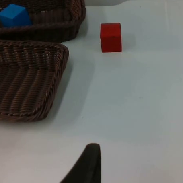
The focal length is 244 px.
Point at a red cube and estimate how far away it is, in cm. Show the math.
Position in the image: (110, 38)
Edges: (110, 23), (111, 52)
Size in pixels = √((111 − 110)² + (52 − 23)²) = 29 px
Real size ≈ 6.7 cm
Depth = focal length × real size / size in pixels = 244 × 6.7 / 29 = 56.4 cm
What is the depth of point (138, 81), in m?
0.526
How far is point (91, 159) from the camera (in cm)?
9.7
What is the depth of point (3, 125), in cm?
47.3
